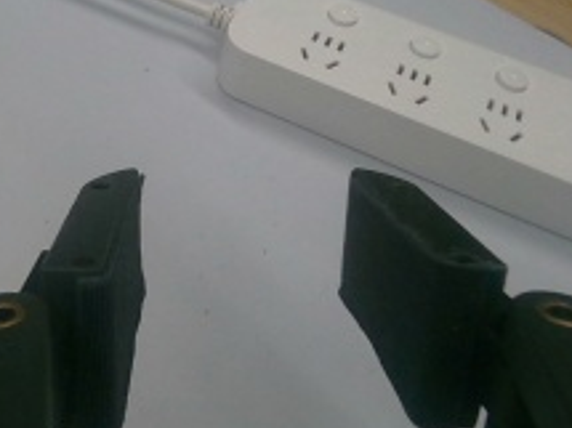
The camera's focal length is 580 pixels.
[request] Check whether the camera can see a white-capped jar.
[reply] No
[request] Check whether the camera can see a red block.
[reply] No
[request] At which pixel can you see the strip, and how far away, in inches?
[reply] column 448, row 105, 10.5 inches
